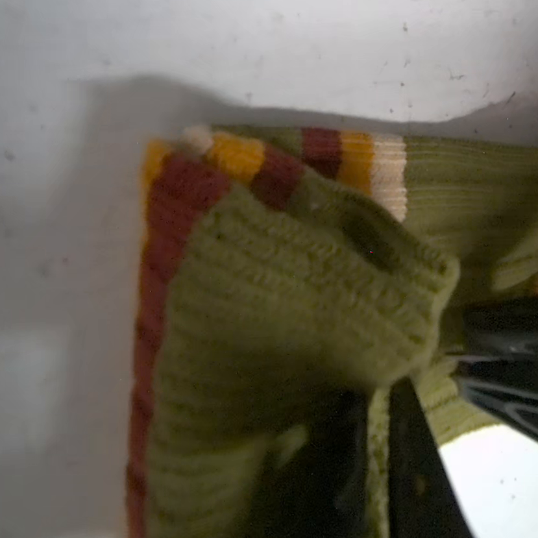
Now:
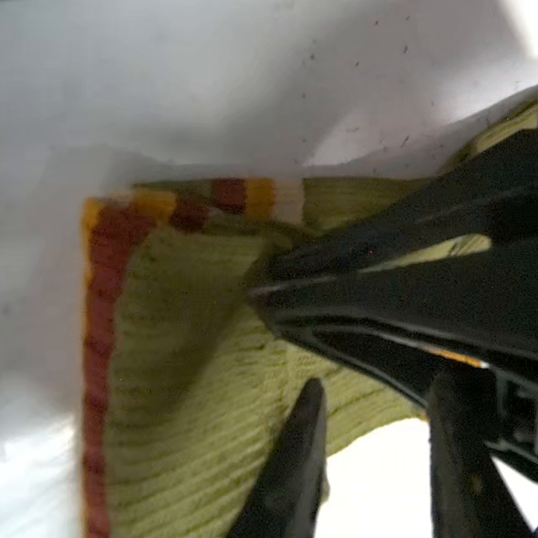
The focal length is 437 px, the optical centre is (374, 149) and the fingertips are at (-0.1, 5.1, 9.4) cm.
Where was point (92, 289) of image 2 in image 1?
[146, 259]
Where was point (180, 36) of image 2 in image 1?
out of view
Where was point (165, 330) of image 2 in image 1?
[227, 332]
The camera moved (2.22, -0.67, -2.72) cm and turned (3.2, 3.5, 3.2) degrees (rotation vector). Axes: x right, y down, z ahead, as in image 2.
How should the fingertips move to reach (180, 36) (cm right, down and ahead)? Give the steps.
Same point in image 1: out of view, so can't triangulate
Depth ≈ 11.6 cm
Right of the camera ≈ -5.2 cm
Down from the camera ≈ -2.8 cm
From the fingertips = (right, down, depth) - fingertips = (-5.2, -2.8, 11.6) - (-0.1, 5.1, 9.4) = (-5.1, -7.9, 2.2) cm
If I closed now, would that point be between the fingertips? no
